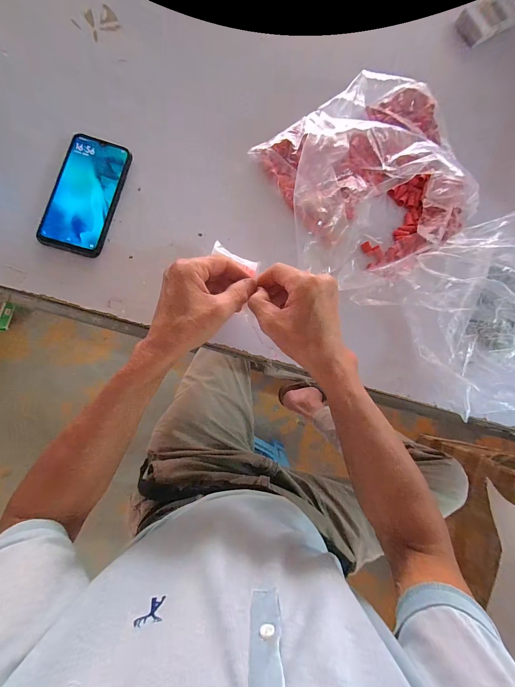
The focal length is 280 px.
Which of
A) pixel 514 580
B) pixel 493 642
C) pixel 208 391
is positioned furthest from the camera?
pixel 514 580

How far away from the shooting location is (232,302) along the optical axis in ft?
0.935

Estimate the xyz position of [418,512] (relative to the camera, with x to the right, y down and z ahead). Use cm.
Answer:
(16.5, 17.4, 29.1)

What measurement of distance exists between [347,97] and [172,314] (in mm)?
410

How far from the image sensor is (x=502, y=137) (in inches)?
21.04

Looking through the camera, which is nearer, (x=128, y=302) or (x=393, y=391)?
(x=128, y=302)

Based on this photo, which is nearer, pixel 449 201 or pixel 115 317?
pixel 115 317

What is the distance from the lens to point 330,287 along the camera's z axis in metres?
0.278

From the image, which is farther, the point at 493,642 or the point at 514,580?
the point at 514,580

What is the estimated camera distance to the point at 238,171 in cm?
41.4

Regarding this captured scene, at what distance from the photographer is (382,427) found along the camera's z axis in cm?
29.7

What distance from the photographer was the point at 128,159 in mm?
388

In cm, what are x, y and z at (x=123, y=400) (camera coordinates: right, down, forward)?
(-13.3, 5.7, 28.2)

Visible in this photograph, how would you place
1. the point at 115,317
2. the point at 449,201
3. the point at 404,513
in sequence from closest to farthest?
the point at 404,513 → the point at 115,317 → the point at 449,201

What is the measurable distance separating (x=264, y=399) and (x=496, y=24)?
105.8cm

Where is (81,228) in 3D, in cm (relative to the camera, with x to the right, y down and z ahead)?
(-22.8, -15.0, 36.7)

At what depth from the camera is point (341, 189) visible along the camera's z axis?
0.389 metres

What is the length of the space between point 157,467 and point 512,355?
0.556 metres

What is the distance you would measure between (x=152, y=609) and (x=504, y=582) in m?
0.983

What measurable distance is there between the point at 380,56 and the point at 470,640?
1.000m

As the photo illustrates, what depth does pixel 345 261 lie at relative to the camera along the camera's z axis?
14.95 inches

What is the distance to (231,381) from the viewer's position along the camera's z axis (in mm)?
591

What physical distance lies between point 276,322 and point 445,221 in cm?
31.6
